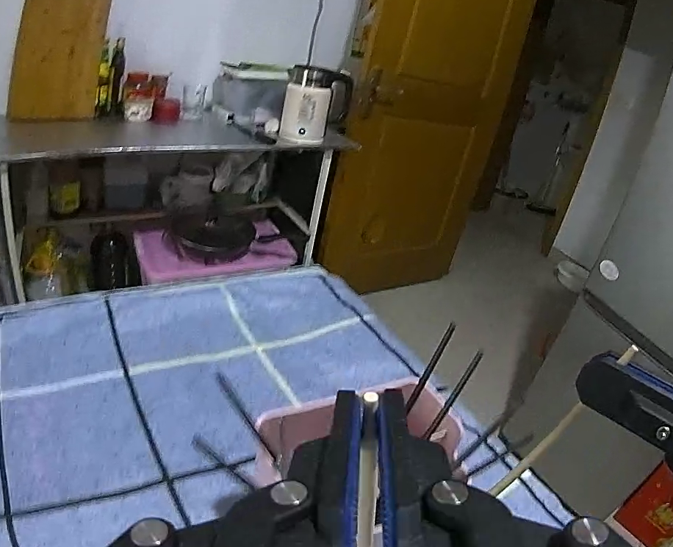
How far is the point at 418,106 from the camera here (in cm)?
162.8

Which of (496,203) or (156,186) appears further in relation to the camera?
(496,203)

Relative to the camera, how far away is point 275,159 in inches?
70.18

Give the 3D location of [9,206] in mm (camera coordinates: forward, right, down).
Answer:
(964, -873, -183)

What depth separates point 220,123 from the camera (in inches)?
55.95

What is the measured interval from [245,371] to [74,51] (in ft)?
4.171

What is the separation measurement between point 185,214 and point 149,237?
15.1 cm

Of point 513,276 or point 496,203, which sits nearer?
point 513,276

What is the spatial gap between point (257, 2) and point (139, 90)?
535 mm

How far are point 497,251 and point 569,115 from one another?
1775 millimetres

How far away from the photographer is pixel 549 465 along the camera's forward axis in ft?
4.141

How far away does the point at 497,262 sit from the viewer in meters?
2.666

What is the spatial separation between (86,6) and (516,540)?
160.2 cm

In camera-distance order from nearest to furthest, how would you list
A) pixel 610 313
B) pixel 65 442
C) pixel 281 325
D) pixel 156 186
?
pixel 65 442 → pixel 281 325 → pixel 610 313 → pixel 156 186

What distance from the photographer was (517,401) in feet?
5.238

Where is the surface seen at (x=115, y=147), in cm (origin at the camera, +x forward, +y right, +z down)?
(107.1, -58.9, -33.5)

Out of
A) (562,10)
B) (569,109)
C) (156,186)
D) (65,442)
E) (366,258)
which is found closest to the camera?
(65,442)

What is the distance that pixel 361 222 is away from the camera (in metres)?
1.793

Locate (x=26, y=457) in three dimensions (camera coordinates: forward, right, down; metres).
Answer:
(0.338, -0.305, 0.174)

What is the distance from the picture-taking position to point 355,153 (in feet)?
5.247

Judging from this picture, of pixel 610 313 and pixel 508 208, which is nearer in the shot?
pixel 610 313

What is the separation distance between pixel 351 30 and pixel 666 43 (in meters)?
1.972

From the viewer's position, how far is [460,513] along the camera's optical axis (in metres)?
0.070
